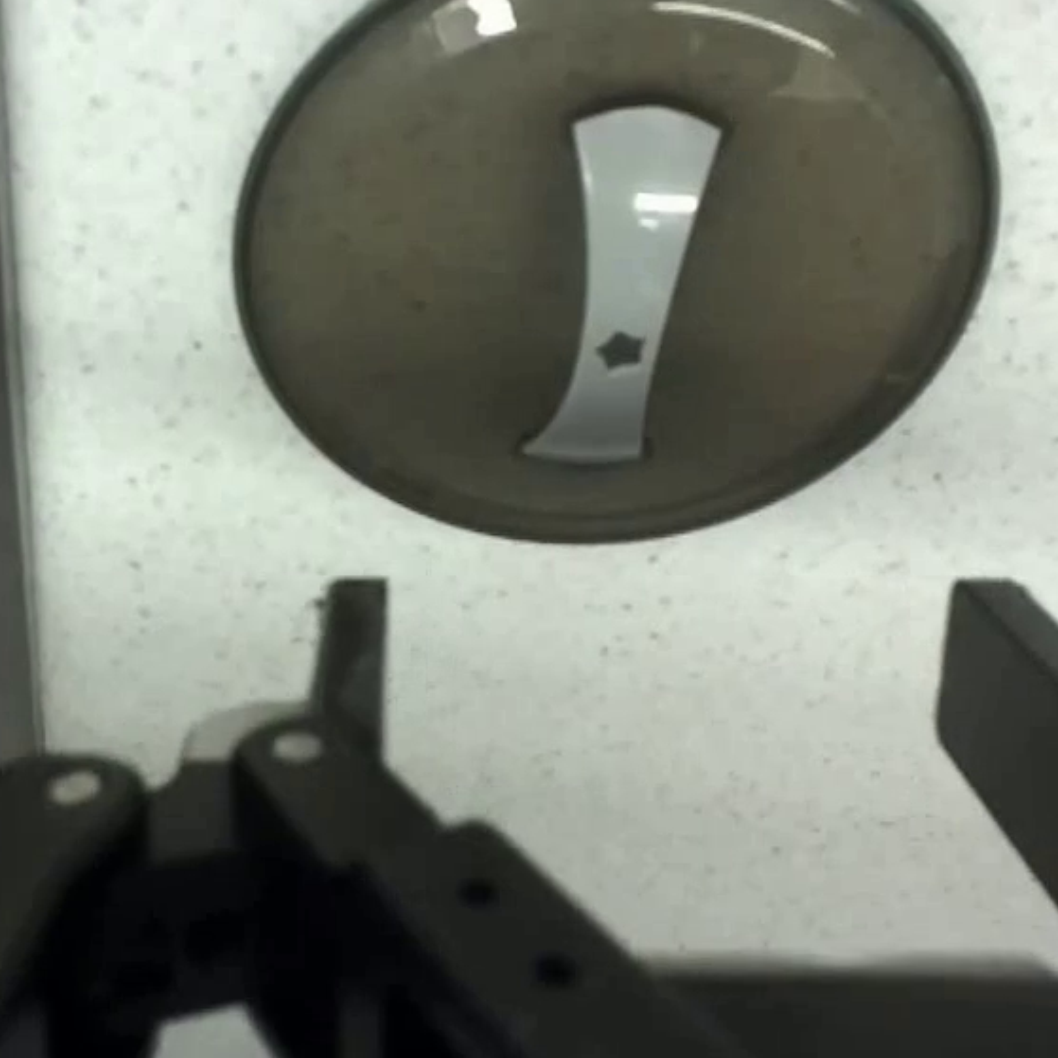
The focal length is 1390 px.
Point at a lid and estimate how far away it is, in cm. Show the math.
Position in the image: (436, 279)
Edges: (241, 319), (989, 132)
Apparent size = √((989 − 241)² + (319 − 132)²) = 771 px
Actual size ≈ 10.6 cm
Distance from the camera = focal length × actual size ÷ apparent size = 1390 × 10.6 ÷ 771 = 19.1 cm
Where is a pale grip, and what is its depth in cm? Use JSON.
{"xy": [636, 233], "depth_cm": 18.8}
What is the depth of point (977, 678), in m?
0.15
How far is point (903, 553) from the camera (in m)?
0.25
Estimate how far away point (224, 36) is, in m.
0.18
